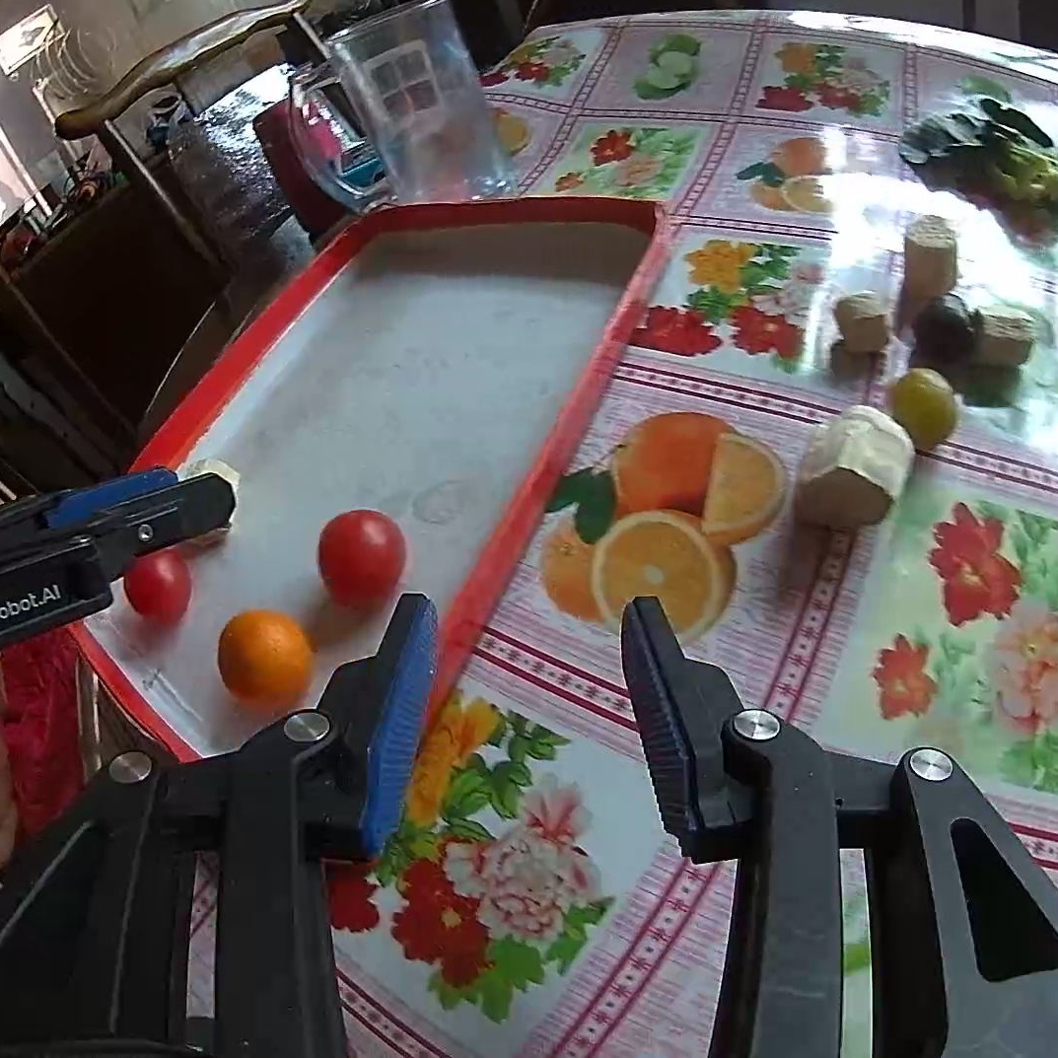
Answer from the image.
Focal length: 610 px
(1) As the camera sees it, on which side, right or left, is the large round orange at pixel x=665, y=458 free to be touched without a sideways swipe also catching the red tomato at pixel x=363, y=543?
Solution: Right
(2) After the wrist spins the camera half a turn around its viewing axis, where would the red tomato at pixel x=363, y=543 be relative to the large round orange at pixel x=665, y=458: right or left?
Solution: Right
